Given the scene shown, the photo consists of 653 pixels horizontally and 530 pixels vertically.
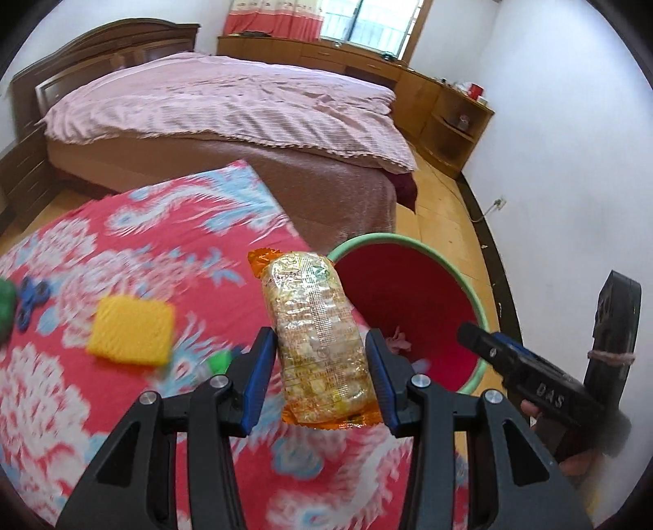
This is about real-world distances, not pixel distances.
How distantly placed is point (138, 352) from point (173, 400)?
117 mm

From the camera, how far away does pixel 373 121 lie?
0.685 metres

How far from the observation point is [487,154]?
1.545 metres

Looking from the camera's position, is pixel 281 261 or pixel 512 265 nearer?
pixel 281 261

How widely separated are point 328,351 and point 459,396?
2.40 inches

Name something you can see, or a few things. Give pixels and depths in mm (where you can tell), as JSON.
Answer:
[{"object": "red floral cloth", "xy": [123, 253], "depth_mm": 207}, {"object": "blue spinner", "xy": [33, 298]}, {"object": "yellow sponge", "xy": [131, 334], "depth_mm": 150}]

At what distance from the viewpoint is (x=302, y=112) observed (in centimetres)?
65.5

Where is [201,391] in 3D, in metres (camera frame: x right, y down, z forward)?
(-0.041, 0.041, 0.069)

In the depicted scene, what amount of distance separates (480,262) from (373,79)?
225.4cm

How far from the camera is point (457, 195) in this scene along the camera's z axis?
1850 mm

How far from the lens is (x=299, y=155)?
622 millimetres

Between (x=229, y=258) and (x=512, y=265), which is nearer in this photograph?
(x=229, y=258)

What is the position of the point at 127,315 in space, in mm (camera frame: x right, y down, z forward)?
(-161, 37, 158)

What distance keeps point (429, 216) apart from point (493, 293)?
2.047 feet

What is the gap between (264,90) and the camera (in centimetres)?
89.8

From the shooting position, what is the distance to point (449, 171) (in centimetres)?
203.4

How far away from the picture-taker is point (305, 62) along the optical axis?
6.952 feet

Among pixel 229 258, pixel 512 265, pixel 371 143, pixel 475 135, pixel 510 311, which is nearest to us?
pixel 229 258
